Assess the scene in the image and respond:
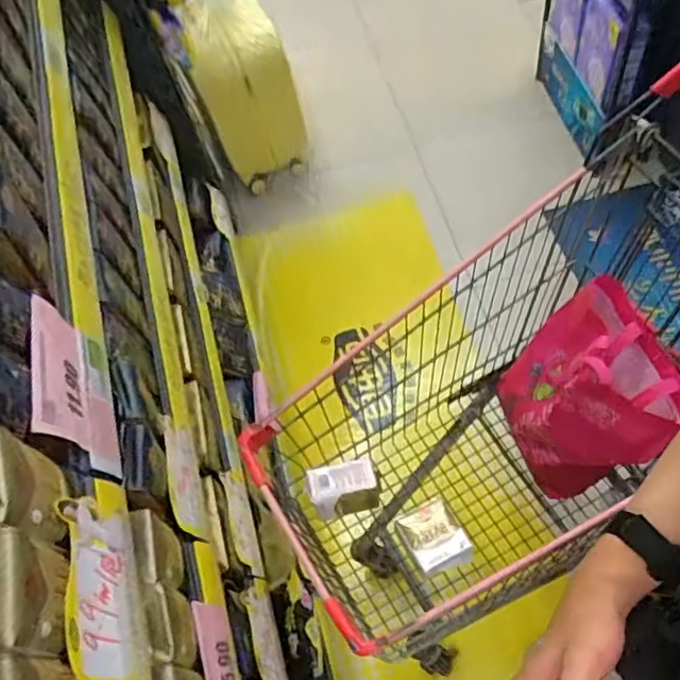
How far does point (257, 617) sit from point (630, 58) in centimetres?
166.2

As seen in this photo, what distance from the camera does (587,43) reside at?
1862 mm

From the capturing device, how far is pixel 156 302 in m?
1.089

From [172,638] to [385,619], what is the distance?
0.361m

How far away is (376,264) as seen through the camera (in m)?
2.105

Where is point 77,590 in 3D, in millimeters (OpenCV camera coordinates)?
(-211, 212, 530)

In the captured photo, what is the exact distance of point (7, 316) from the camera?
2.118 ft

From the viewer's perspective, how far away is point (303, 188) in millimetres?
2006

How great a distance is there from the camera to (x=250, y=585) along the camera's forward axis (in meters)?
1.001

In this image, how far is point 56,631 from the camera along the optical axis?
1.580 feet

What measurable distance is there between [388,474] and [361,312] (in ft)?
3.754

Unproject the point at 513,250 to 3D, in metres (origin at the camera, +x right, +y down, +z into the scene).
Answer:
(0.258, -0.123, 0.897)

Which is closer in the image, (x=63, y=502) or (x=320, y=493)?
(x=63, y=502)

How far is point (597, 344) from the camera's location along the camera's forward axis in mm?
862

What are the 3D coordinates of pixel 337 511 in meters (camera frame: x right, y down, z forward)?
(0.000, 0.290, 1.001)

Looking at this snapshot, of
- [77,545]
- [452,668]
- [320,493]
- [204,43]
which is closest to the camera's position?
[77,545]

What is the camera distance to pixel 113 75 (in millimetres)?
1372

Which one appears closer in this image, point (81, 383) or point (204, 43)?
point (81, 383)

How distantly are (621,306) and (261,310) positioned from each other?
1.352m

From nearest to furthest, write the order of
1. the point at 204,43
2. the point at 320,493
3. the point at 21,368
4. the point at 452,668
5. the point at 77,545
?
the point at 77,545, the point at 21,368, the point at 320,493, the point at 452,668, the point at 204,43

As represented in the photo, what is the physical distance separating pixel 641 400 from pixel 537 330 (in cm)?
27.4

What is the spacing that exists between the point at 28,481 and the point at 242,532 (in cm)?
55.8

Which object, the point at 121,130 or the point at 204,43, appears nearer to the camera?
the point at 121,130
